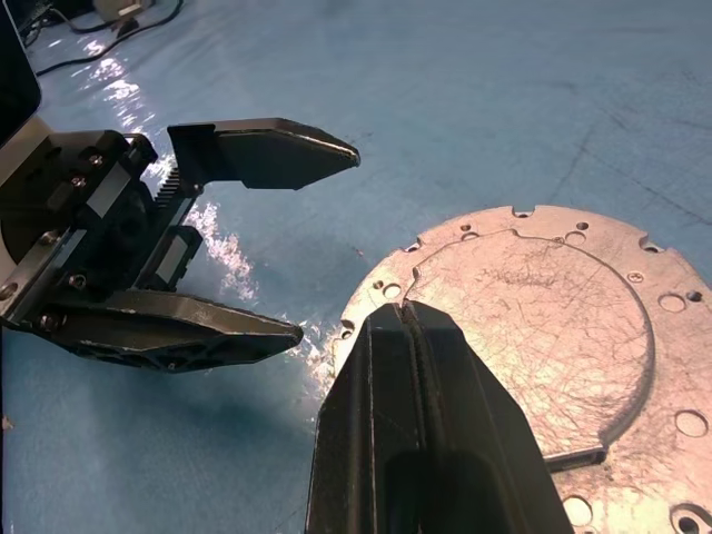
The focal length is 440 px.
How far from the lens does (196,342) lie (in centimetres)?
11.8

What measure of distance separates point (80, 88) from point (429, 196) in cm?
43.1

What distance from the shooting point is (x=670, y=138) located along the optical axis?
18.6cm

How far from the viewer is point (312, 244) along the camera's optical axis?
20.5 centimetres

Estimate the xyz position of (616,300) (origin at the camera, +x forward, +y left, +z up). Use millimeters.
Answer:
(100, -61, -7)

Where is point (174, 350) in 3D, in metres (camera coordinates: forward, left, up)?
(0.123, 0.050, -0.023)

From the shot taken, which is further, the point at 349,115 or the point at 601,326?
the point at 349,115

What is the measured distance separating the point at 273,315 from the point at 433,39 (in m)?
0.232

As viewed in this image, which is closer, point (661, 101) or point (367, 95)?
point (661, 101)

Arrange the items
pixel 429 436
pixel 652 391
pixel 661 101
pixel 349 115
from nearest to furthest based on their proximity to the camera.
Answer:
pixel 429 436 < pixel 652 391 < pixel 661 101 < pixel 349 115

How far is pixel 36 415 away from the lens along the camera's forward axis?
0.612ft

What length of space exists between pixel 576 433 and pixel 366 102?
0.767ft

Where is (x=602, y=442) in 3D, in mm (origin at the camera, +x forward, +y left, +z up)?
(85, -49, -34)

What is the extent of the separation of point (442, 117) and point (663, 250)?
0.154 meters

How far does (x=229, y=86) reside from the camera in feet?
1.150

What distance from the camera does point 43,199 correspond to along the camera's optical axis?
129 millimetres

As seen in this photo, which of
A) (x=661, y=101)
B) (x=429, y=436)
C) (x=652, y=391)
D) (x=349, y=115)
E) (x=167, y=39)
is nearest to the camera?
(x=429, y=436)

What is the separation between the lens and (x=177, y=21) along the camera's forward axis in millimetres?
505

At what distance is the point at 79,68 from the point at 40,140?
1.479ft

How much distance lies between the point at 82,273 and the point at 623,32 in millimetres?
293

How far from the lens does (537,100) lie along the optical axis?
22.7 cm

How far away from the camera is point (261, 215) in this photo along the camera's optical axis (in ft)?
0.749

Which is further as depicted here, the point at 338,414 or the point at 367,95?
the point at 367,95
